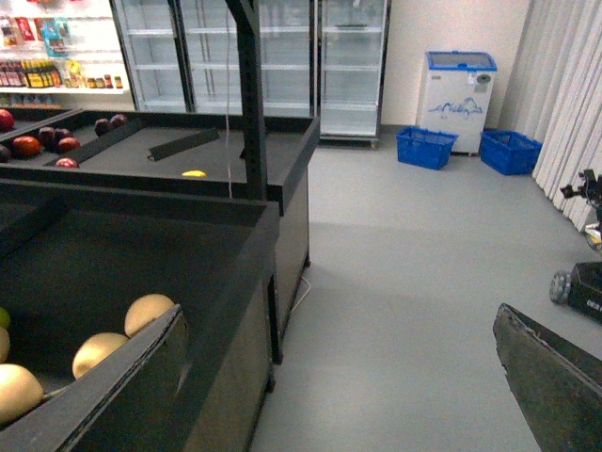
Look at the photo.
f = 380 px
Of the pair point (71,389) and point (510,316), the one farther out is point (510,316).
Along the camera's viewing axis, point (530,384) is 8.5 centimetres out.
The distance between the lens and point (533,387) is 8.4 centimetres.
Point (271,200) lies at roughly 101.0 centimetres from the camera.
